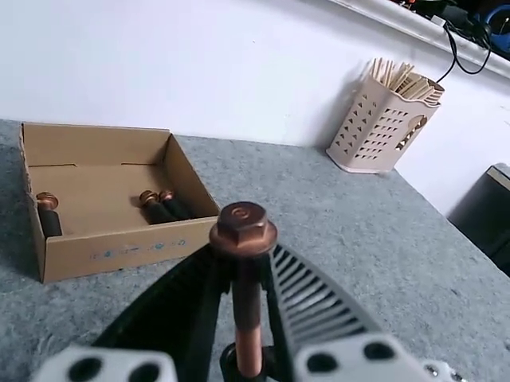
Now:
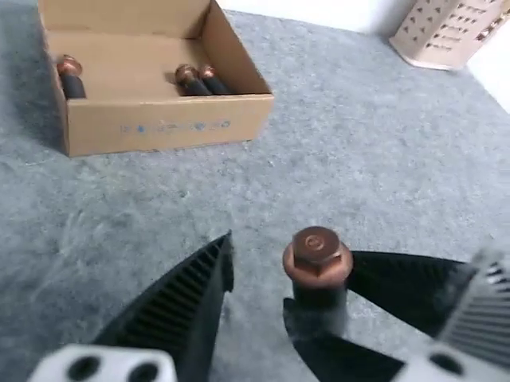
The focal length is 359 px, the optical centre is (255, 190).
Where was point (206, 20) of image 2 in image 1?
[167, 149]
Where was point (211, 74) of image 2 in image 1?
[170, 197]
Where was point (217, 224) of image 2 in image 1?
hidden
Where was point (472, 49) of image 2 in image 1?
[395, 156]
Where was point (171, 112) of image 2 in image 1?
[135, 238]
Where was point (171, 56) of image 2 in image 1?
[137, 181]
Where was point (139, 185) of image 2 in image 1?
[104, 305]
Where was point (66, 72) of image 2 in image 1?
[44, 207]
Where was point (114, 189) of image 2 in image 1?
[82, 310]
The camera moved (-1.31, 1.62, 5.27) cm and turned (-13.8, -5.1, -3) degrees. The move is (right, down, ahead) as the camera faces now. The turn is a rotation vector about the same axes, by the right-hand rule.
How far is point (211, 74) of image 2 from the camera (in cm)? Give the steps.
Same point in image 1: (170, 197)
Lens distortion: small
Corrected for the turn = (170, 197) rotated by (13.8, 5.1, 3) degrees = (204, 106)
Disparity in y = 106 - 74 = 32 px
Pixels from centre = 106 - 190 = -84 px
Depth = (focal length * move down - pixels from centre * move ahead) / disparity = (359 * 1.62 - (-84) * 5.27) / 32 = (581.58 - (-442.68)) / 32 = 1024.26 / 32 = 32.0 cm
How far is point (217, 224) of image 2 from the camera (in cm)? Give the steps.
Same point in image 1: hidden, so can't triangulate
Depth by eye: about 25.3 cm
